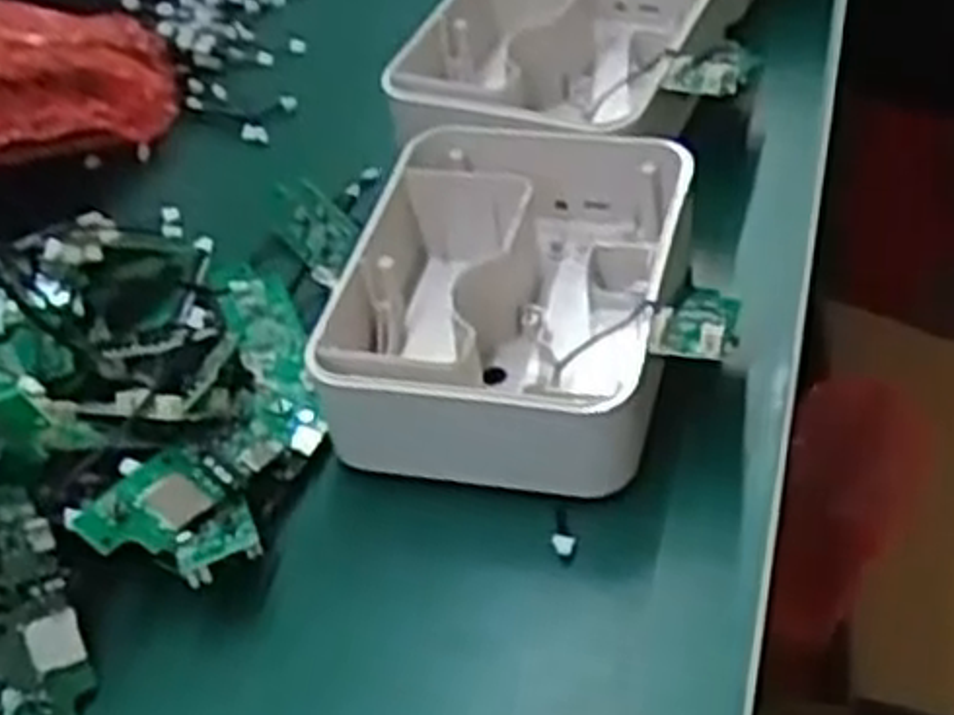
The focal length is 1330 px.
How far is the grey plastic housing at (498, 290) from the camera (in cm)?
43.1
